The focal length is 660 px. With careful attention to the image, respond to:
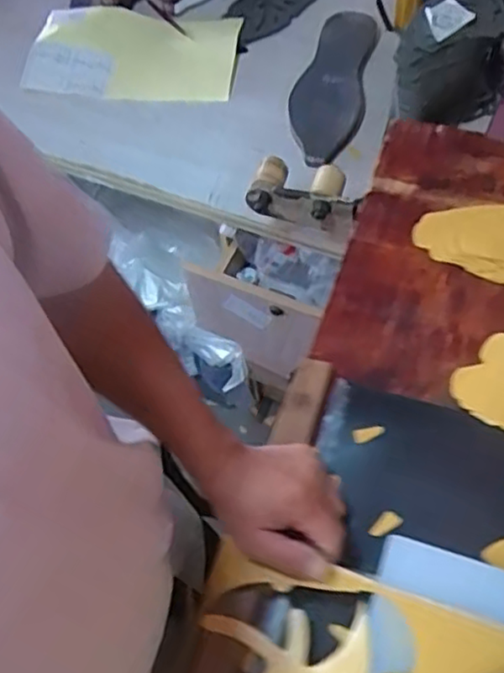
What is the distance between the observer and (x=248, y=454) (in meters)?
0.569

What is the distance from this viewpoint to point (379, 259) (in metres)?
0.735

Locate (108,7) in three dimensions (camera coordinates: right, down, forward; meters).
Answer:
(-0.260, -0.599, 1.225)

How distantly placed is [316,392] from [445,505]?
157 mm

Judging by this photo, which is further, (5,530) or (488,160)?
(488,160)

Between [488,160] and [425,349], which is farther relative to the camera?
[488,160]

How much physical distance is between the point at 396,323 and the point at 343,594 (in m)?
0.286

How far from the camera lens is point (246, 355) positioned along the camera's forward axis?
141.5 centimetres

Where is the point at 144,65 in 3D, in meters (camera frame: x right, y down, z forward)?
(-0.188, -0.476, 1.179)

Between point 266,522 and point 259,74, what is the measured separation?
857 mm

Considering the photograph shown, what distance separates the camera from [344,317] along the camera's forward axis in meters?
0.698

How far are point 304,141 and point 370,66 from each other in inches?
11.24

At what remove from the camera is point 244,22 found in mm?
1193

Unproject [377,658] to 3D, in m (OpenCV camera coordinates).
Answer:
(0.096, 0.246, 0.494)

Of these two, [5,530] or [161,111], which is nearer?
[5,530]

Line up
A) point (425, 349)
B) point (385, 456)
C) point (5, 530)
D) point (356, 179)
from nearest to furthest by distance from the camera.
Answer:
point (5, 530), point (385, 456), point (425, 349), point (356, 179)

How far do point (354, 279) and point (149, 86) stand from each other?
2.119ft

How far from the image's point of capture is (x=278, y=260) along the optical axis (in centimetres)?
103.2

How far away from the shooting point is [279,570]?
530mm

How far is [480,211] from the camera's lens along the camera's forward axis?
73.9 centimetres

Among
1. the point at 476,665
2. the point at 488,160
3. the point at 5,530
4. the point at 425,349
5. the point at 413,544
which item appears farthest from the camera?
the point at 488,160

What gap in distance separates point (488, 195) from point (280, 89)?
0.466 metres

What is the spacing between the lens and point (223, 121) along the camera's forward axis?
1094 millimetres
